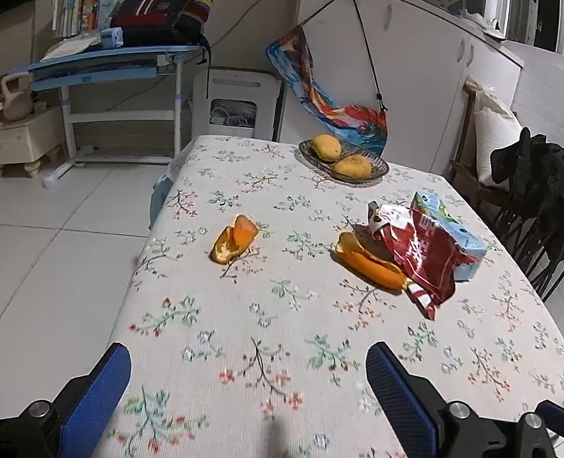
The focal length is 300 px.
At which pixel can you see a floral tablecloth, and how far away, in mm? (274, 316), 219 mm
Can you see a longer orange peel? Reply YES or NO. YES
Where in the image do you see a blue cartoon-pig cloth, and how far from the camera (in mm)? blue cartoon-pig cloth not found
